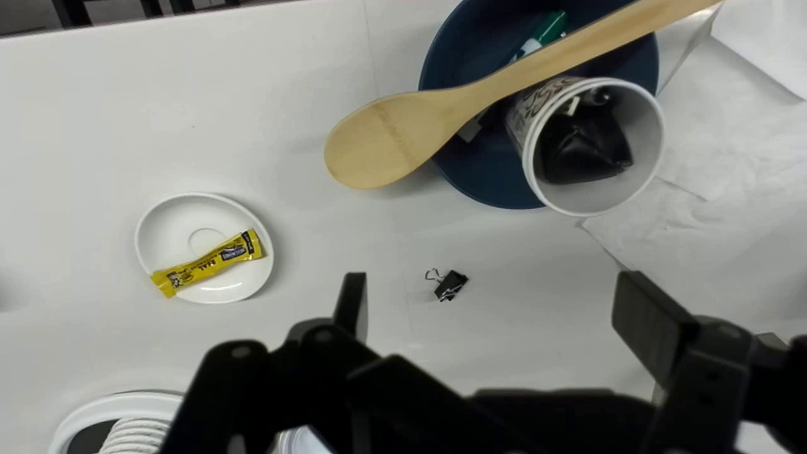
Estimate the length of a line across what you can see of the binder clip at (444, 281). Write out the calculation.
Actual size ≈ 4.0 cm
Edge pixels: (429, 269), (457, 292)
Size in the image = sqrt((457 - 429)^2 + (292 - 269)^2) = 36 px
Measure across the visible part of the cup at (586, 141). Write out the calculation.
Actual size ≈ 8.8 cm
Edge pixels: (523, 167), (661, 112)
Size in the image = sqrt((661 - 523)^2 + (167 - 112)^2) = 149 px
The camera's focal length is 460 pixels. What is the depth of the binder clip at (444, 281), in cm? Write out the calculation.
Depth = focal length * actual size / size in the image = 460 * 4.0 / 36 = 51.1 cm
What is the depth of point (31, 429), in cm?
54.9
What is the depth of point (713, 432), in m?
0.075
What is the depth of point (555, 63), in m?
0.318
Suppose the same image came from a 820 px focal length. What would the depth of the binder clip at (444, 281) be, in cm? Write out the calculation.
Depth = focal length * actual size / size in the image = 820 * 4.0 / 36 = 91.1 cm
